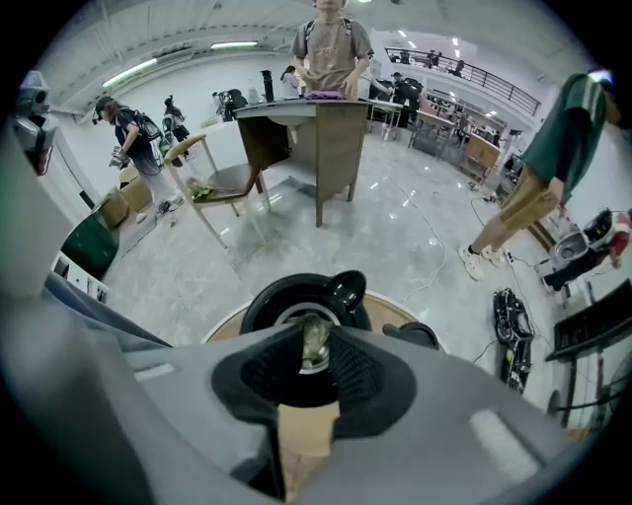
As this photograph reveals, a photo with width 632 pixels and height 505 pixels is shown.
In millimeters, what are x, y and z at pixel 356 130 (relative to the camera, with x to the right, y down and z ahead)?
(244, -736, 743)

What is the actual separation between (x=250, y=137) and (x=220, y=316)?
1306mm

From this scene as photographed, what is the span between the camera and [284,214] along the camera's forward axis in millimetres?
1166

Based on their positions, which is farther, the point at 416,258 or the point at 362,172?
the point at 362,172

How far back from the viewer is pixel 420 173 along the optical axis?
1.725m

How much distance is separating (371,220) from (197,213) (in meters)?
1.186

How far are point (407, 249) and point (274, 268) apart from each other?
0.907 meters

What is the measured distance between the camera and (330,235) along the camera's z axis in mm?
1030

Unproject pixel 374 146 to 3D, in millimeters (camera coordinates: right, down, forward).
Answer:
(1070, -1941, 2313)

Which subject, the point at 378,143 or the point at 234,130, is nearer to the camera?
the point at 234,130

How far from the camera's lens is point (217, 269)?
34.83 inches

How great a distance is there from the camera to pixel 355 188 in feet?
4.540

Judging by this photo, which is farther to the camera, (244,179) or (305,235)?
(305,235)

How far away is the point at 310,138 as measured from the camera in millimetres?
1067

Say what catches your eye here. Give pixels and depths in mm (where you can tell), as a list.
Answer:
- bench (381, 312): 283 mm
- teapot (275, 303)
- tea bag (314, 343)

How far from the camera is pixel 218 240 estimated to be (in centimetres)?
92.6

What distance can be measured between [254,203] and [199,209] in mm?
607

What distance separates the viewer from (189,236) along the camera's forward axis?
3.537ft
